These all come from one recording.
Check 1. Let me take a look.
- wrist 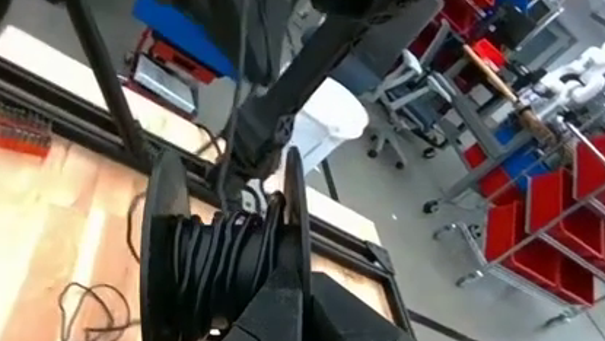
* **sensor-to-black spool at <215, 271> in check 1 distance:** 0.12m
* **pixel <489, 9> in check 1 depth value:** 4.45m
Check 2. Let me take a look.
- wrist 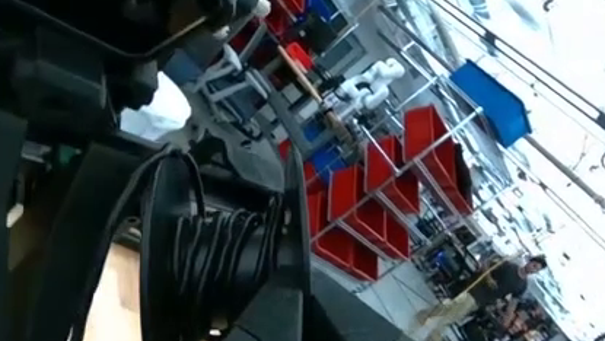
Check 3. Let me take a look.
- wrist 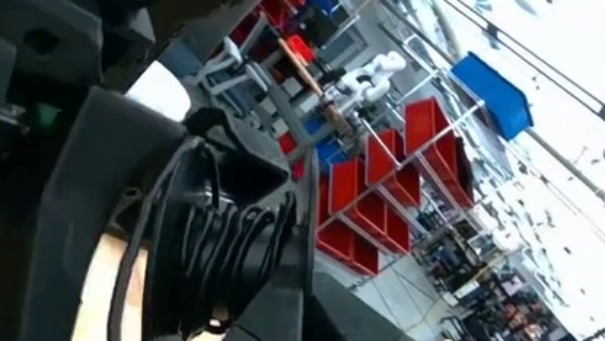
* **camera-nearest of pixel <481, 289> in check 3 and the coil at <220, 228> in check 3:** The coil at <220, 228> in check 3
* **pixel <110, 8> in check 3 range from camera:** 0.11m
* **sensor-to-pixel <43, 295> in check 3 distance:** 0.08m
